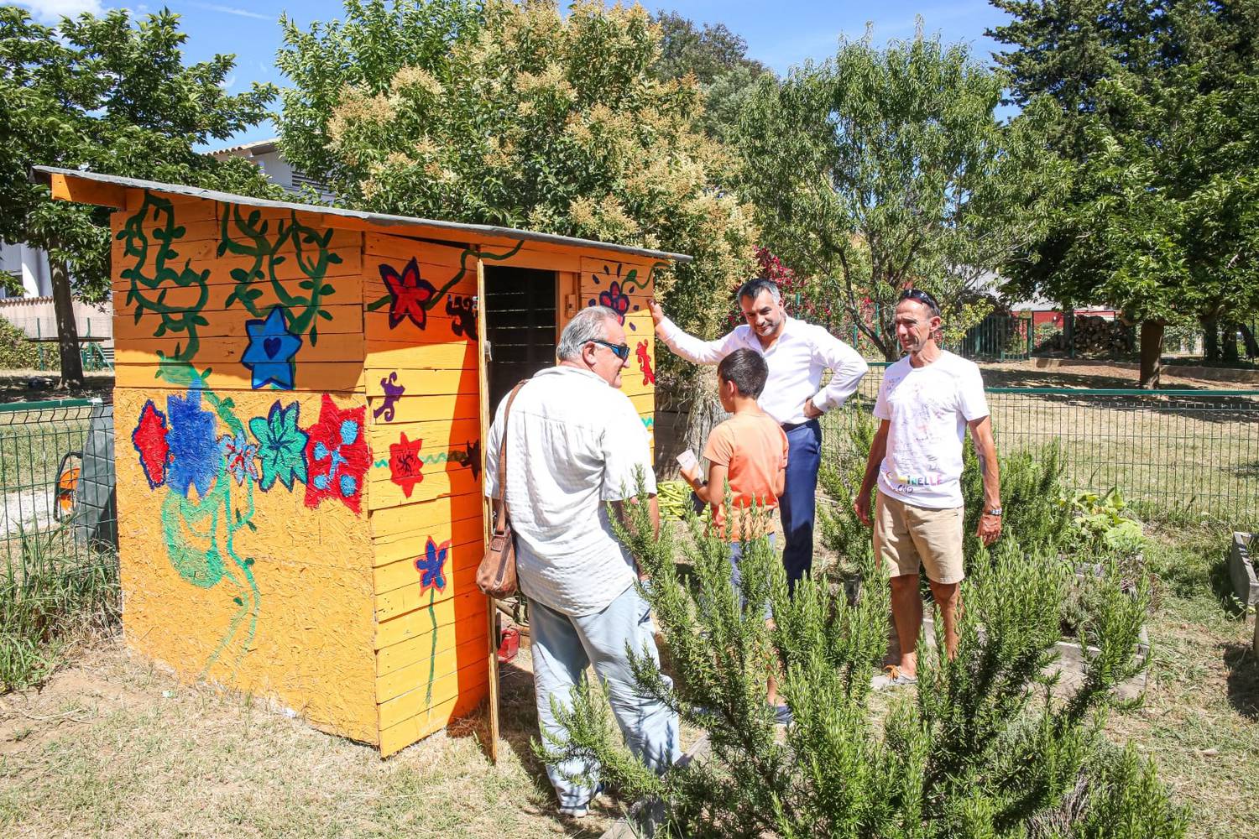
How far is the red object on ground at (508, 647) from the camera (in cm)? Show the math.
Edge pixels: (511, 625), (506, 664)
Physical span: about 24.2 cm
Span in pixels = sqrt((511 - 506)^2 + (664 - 625)^2) = 39 px
Focal length: about 810 px
Depth = focal length * physical span / span in pixels = 810 * 24.2 / 39 = 502.6 cm
